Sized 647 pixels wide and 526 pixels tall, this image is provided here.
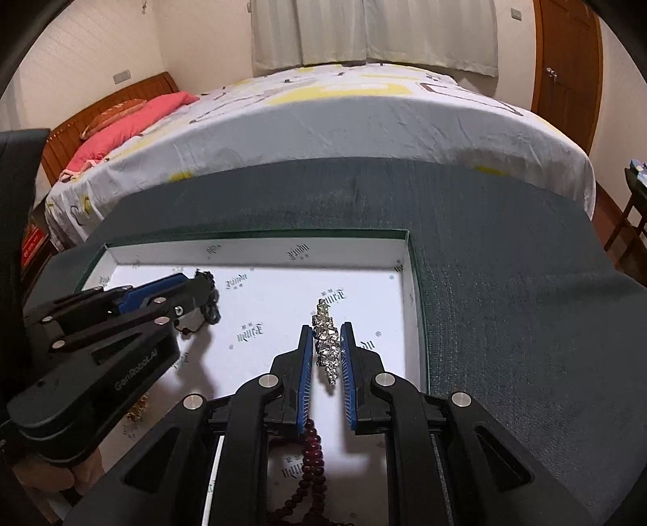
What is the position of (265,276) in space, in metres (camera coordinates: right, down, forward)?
(-0.047, 0.004, 0.185)

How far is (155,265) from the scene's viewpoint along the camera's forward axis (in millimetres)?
215

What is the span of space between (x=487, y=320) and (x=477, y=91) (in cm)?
187.4

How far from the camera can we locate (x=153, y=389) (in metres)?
0.13

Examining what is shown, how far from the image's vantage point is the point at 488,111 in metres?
0.26

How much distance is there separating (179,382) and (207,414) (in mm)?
100

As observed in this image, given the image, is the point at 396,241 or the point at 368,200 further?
the point at 368,200

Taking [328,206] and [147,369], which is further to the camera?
[328,206]

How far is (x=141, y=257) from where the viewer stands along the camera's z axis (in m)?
0.21

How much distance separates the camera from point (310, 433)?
104 mm

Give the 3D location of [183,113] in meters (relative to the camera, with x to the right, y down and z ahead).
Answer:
(-0.611, -0.673, 0.762)

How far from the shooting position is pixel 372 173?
0.990 ft

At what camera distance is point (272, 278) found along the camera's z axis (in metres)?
0.18

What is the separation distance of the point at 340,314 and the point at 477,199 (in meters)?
0.22

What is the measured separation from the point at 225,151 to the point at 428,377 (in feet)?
1.48

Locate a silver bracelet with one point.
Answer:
[328, 344]

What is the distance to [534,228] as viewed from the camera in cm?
19.7

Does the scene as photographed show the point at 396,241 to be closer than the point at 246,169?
Yes
